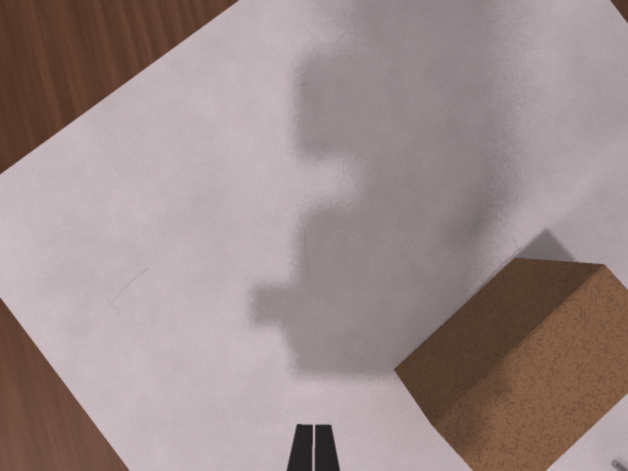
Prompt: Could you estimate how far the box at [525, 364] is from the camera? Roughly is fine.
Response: 14 cm

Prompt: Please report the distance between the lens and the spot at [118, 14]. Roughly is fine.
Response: 21 cm

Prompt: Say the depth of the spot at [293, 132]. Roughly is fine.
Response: 20 cm

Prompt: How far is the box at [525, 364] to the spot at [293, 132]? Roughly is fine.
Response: 15 cm

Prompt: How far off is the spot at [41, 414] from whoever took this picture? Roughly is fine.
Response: 20 cm

